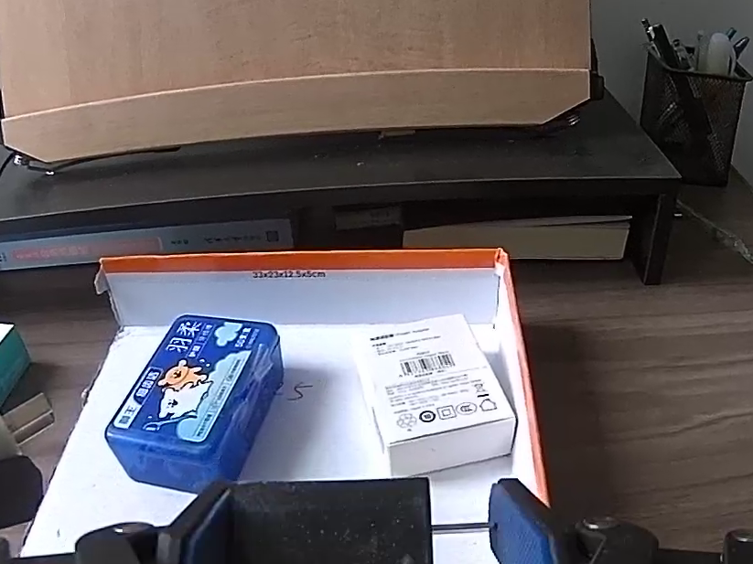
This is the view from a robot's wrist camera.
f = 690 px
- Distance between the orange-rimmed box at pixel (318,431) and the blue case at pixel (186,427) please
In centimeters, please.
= 6.7
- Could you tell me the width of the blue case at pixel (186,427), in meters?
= 0.062
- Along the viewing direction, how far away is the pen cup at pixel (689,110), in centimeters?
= 46.4
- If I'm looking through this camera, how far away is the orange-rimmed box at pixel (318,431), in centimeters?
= 32.4
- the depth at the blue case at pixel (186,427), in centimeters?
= 28.8
